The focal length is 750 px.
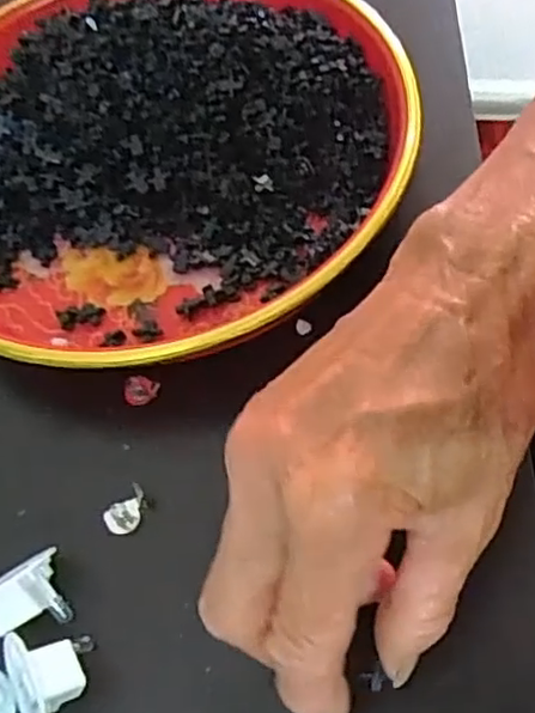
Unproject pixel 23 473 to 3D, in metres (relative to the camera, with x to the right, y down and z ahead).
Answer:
(-0.090, 0.047, 0.309)

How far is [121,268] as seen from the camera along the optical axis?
0.34m

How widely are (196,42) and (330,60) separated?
5.5 centimetres

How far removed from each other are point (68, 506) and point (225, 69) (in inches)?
7.43

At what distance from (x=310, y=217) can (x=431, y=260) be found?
0.12 meters

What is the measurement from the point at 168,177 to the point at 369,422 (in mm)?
194

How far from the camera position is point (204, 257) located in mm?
327

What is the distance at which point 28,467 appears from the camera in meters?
0.31

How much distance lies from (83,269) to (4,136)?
66 mm

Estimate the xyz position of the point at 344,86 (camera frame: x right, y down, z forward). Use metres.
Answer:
(0.036, -0.112, 0.339)

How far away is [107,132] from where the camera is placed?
0.35 metres

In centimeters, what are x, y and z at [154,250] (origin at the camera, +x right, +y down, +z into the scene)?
(-4.3, -4.1, 33.8)

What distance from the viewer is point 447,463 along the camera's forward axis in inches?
7.13

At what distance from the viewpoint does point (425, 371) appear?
18.4cm

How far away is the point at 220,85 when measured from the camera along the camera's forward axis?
0.34 meters

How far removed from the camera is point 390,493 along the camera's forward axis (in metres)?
0.17

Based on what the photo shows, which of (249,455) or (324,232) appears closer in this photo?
(249,455)

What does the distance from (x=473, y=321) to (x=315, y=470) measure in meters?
0.06

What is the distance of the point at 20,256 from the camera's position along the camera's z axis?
34.9 centimetres

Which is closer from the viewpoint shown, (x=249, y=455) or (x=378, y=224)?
(x=249, y=455)

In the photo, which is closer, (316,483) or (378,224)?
(316,483)
